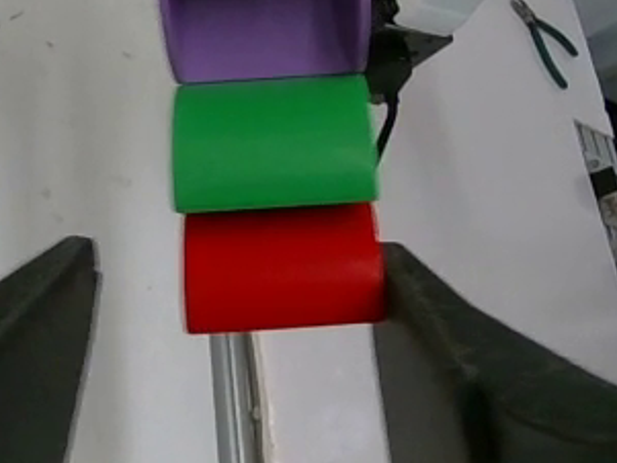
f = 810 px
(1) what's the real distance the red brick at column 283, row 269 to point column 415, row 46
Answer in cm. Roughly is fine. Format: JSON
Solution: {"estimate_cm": 41}
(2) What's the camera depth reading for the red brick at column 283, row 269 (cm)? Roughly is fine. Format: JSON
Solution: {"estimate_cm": 12}
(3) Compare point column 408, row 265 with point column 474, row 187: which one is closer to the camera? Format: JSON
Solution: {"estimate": "point column 408, row 265"}
